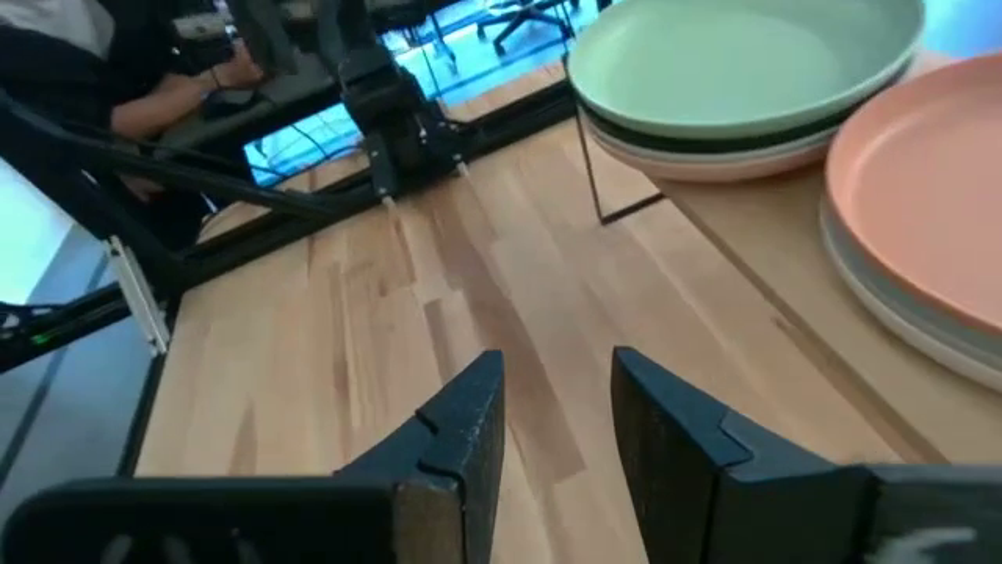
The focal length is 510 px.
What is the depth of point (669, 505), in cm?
7.5
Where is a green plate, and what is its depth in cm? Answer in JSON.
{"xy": [697, 69], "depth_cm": 33.9}
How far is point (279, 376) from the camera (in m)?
0.522
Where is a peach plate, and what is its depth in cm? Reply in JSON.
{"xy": [913, 173], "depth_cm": 23.7}
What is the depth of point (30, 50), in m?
0.841
